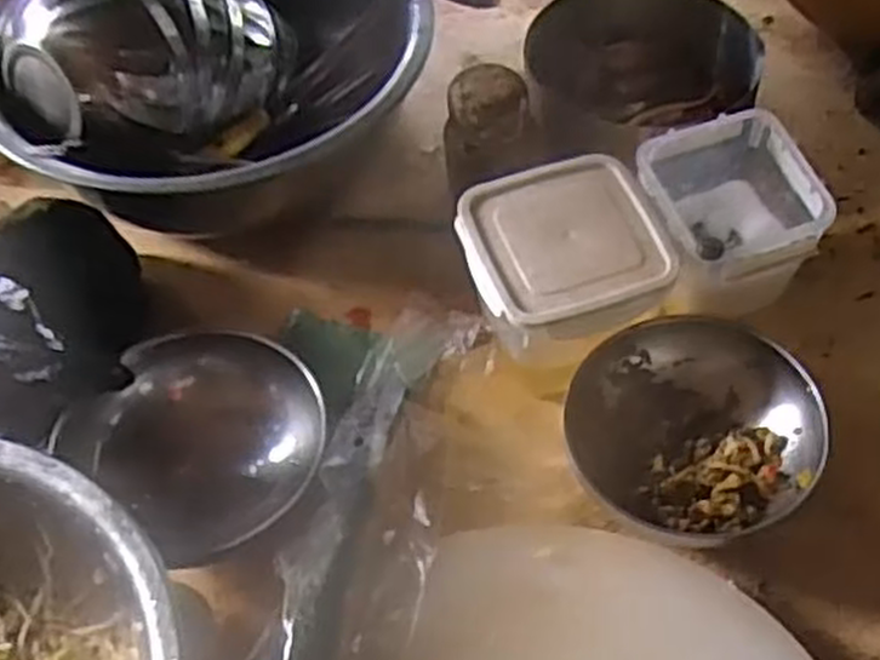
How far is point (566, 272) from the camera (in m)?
0.65
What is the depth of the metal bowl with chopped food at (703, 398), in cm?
67.2
